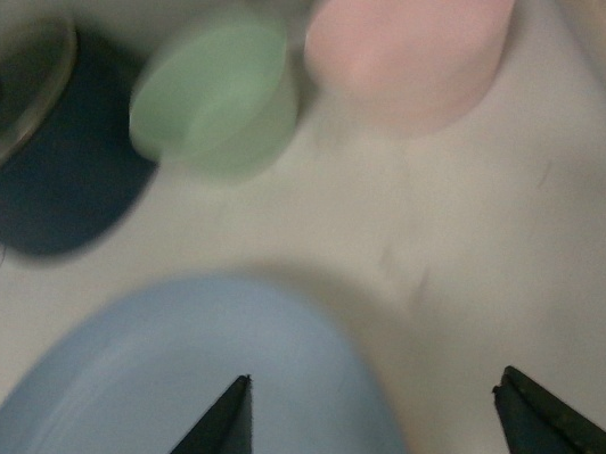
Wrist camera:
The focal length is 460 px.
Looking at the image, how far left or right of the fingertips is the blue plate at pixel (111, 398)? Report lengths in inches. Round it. left: 5 in
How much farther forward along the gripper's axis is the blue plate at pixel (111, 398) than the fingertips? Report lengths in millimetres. 107 mm
